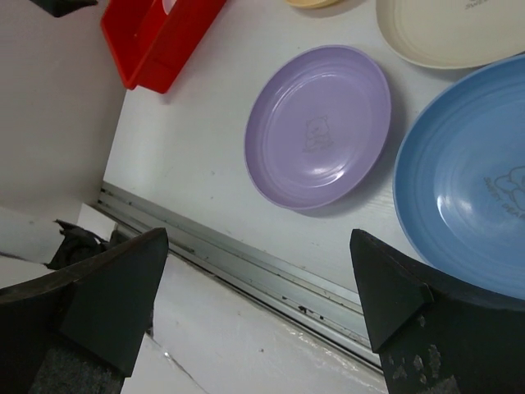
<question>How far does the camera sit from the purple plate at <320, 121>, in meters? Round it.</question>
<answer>0.39 meters</answer>
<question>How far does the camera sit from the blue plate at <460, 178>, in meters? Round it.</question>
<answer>0.29 meters</answer>
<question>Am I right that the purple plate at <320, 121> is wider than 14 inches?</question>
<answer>no</answer>
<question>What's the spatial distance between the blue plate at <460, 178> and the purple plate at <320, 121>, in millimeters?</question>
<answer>171 millimeters</answer>
